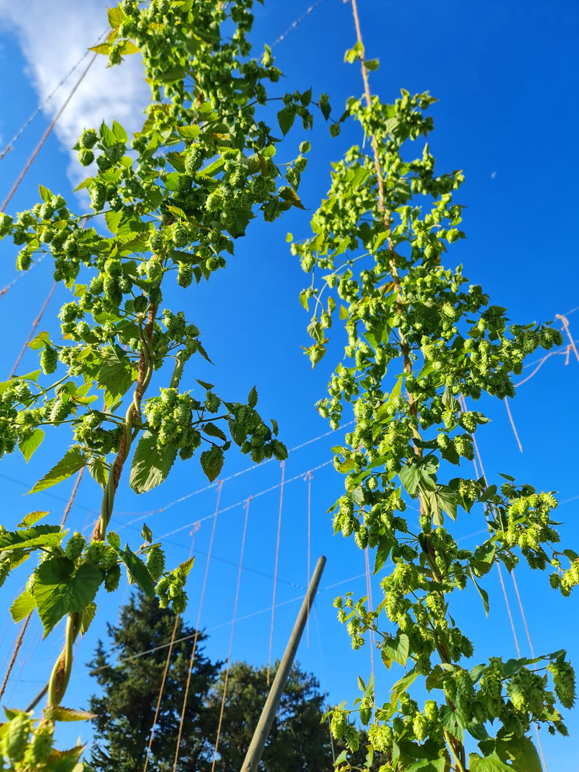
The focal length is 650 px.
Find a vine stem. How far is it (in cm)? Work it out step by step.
Location: (106, 506)
Edge pixels: (53, 704), (155, 305)
Apparent size = √((155 - 53)² + (704 - 305)²) = 412 px
True size ≈ 69.9 cm
Depth = focal length · true size / apparent size = 650 · 69.9 / 412 = 110.3 cm
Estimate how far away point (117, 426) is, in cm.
120.2
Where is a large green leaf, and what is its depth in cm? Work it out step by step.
Location: (63, 589)
Edge pixels: (39, 615), (88, 564)
Apparent size = √((88 - 39)² + (615 - 564)²) = 71 px
True size ≈ 10.4 cm
Depth = focal length · true size / apparent size = 650 · 10.4 / 71 = 95.2 cm
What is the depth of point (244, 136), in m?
1.64
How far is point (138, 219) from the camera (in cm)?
142.2
